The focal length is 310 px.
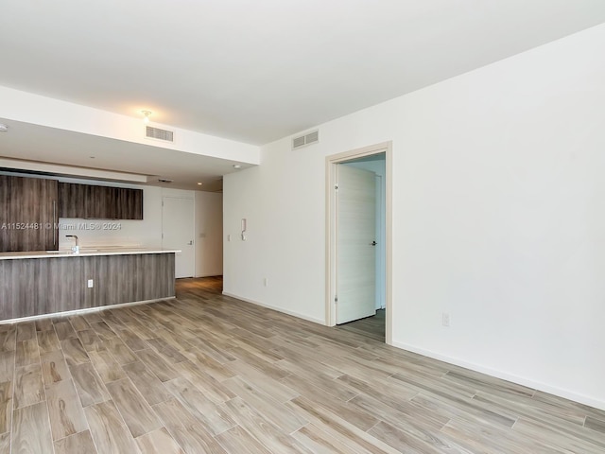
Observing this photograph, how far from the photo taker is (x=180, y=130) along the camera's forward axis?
4.32 metres

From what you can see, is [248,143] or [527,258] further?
[248,143]

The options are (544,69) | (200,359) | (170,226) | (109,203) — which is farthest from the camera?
(170,226)

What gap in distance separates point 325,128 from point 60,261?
174 inches

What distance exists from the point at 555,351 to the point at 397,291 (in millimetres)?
1345

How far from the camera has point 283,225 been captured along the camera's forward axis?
472 cm

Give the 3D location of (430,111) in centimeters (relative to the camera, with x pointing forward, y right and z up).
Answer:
(304, 127, 115)

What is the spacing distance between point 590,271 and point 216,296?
5350mm

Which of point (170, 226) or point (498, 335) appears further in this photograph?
point (170, 226)

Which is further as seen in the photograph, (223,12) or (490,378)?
(490,378)

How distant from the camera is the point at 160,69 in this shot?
107 inches

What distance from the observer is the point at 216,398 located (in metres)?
2.25

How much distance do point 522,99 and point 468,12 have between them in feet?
2.98

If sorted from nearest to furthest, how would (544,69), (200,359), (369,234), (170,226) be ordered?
(544,69), (200,359), (369,234), (170,226)

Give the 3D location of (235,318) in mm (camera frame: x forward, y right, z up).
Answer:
(4371, -954, -1305)

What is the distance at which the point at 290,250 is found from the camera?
15.0 ft

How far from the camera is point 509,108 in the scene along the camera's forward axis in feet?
8.33

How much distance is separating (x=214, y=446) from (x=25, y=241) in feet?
19.3

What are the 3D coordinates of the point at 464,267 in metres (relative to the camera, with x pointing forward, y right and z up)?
(2.79, 1.48, -0.37)

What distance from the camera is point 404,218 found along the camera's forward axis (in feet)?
10.6

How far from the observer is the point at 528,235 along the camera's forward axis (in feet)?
8.00

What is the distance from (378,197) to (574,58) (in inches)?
115

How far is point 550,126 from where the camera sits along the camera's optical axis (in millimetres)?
2350
